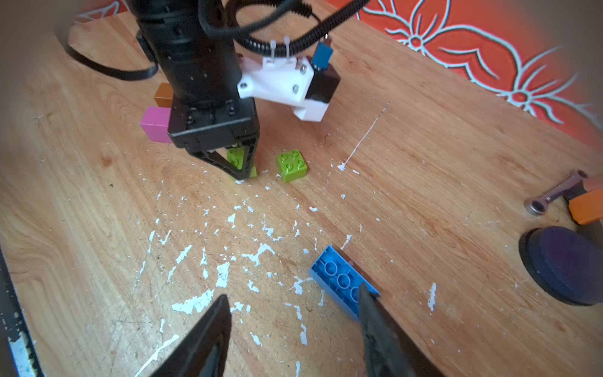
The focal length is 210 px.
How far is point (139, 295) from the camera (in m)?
0.194
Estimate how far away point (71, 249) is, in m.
0.203
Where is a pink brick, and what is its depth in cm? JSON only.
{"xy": [155, 118], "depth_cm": 25.0}
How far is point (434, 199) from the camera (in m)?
0.283
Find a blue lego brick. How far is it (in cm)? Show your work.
Position in the image: (331, 271)
Opposite edges: (330, 295), (355, 270)
Apparent span = sqrt((355 - 330)**2 + (295 - 270)**2) = 35 px
Real span ~ 3.5 cm
Depth = focal length * real span / apparent span = 210 * 3.5 / 35 = 21.0 cm
